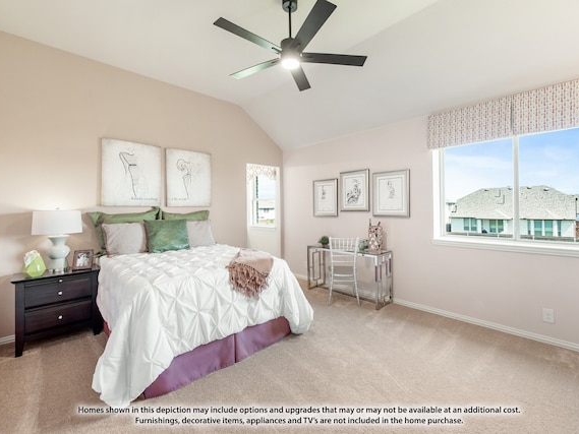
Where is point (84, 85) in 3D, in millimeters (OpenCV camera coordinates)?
(-2356, -1516, 3337)

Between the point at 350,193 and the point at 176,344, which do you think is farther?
the point at 350,193

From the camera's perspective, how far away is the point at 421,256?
353 cm

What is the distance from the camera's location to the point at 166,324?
77.9 inches

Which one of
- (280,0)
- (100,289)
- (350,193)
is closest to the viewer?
(280,0)

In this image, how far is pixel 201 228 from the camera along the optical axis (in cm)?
378

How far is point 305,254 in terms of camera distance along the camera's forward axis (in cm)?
500

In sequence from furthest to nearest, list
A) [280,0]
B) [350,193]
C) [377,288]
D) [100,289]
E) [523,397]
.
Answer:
[350,193] > [377,288] > [100,289] > [280,0] > [523,397]

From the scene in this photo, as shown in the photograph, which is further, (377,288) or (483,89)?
(377,288)

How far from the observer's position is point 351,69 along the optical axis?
3.27 m

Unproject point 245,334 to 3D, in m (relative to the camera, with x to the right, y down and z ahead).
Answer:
(-0.37, 1.02, 2.45)

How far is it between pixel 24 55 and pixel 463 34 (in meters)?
4.32

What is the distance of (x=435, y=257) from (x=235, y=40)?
10.9ft

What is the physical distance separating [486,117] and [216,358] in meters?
3.51

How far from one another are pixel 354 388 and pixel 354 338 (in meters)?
0.78

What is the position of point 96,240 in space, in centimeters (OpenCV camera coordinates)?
(-227, 28, 339)

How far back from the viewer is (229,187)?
4.61m

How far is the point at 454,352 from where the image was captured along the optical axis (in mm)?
2450

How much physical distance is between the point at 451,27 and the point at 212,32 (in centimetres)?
222

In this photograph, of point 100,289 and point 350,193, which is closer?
point 100,289

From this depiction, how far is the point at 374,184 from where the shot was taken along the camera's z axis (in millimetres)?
3982

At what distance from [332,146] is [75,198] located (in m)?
3.51

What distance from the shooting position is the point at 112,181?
350 centimetres
